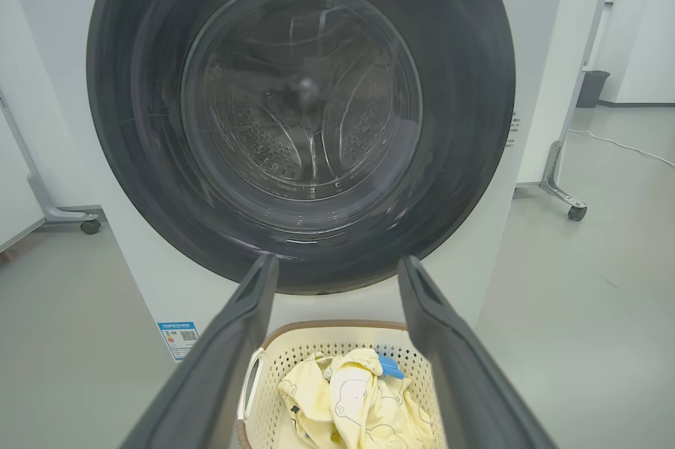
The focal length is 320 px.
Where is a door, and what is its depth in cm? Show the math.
Position in the image: (138, 155)
Edges: (100, 144), (503, 144)
Size in pixels = 503 - 100 = 403 px
True size ~ 46.9 cm
Depth = focal length * true size / size in pixels = 320 * 46.9 / 403 = 37.2 cm
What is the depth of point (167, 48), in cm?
33.5
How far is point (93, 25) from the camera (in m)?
0.306
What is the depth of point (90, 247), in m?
1.052
